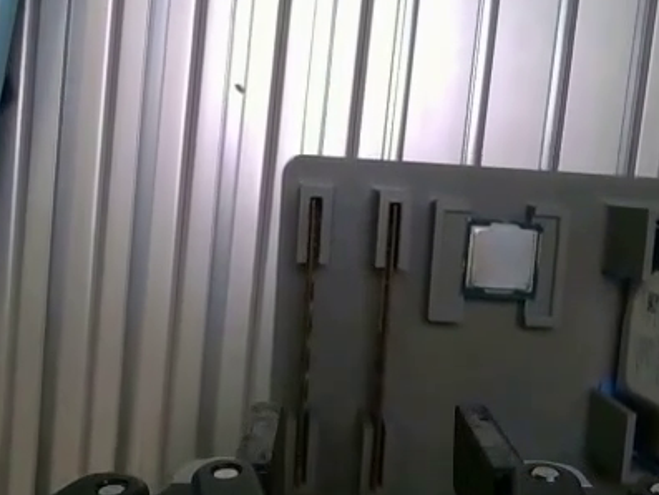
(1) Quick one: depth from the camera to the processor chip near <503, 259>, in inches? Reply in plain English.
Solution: The camera is separated from the processor chip near <503, 259> by 12.2 inches.
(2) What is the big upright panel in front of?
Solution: It is in front of a ridged, corrugated metal-looking wall.
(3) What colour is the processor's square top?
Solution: The processor's square top is silver.
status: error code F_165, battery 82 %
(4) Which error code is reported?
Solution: F_165
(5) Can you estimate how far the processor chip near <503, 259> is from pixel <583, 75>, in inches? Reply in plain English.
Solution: The distance of pixel <583, 75> from the processor chip near <503, 259> is about 4.0 inches.
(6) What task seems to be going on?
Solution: A robot gripper seems to be handling computer parts at a holder.
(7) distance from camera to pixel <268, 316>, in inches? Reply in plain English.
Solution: The depth of pixel <268, 316> is 12.9 inches.
